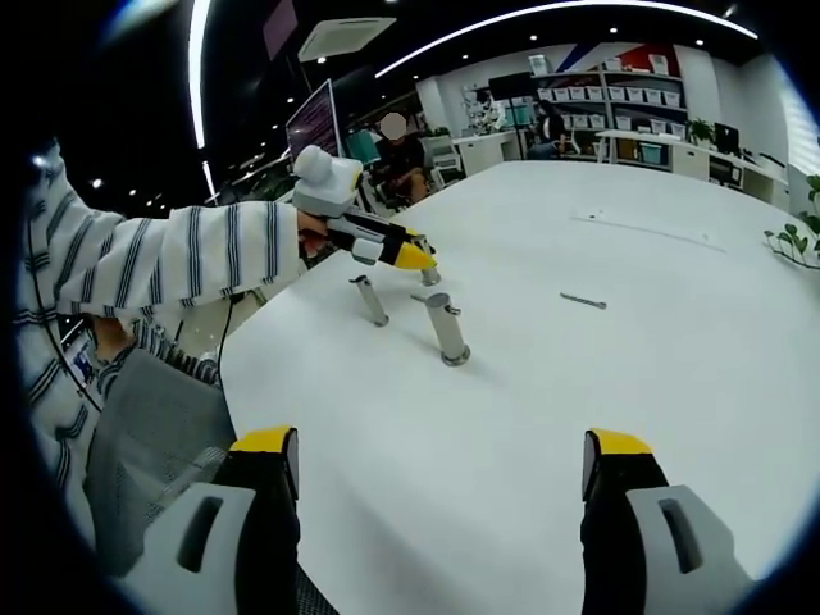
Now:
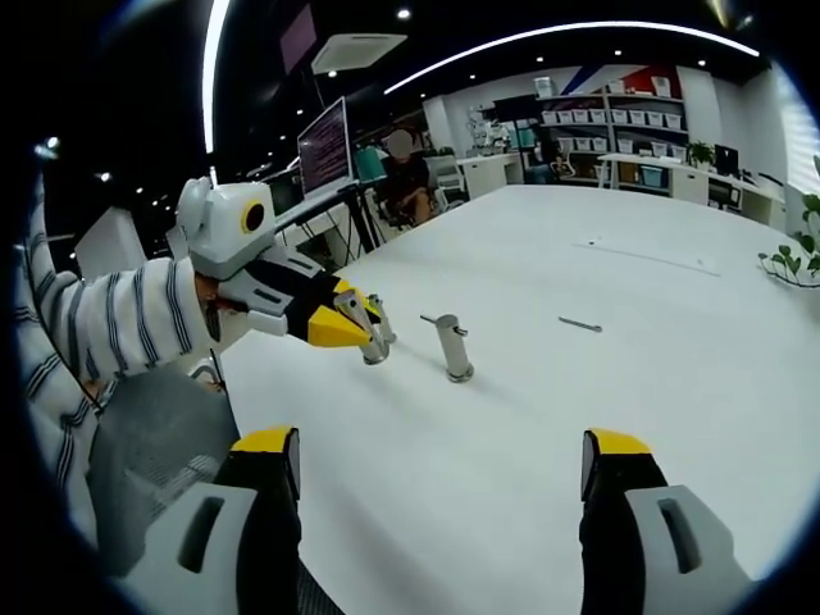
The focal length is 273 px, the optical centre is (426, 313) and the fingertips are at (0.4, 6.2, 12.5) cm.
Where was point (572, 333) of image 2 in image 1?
[572, 310]
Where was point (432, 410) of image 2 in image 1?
[427, 394]
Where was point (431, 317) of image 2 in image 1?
[421, 296]
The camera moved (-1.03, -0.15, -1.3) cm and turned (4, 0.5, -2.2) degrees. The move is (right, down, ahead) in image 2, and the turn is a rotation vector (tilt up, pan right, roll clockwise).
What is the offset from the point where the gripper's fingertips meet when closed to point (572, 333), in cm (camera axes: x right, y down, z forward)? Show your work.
Match in image 1: (572, 310)
Lens distortion: small
Without the rotation = (572, 310) rotated by (-4, -0.5, 2.2) degrees = (569, 335)
Shift in x = 569 - 572 = -3 px, too small to triangulate
Estimated depth: about 25.9 cm
Right of the camera: about 15.5 cm
Down from the camera: about 2.1 cm
Offset = (right, down, depth) - fingertips = (15.5, 2.1, 25.9) - (0.4, 6.2, 12.5) = (15.1, -4.1, 13.4) cm
If I closed now, would that point be between the fingertips? no
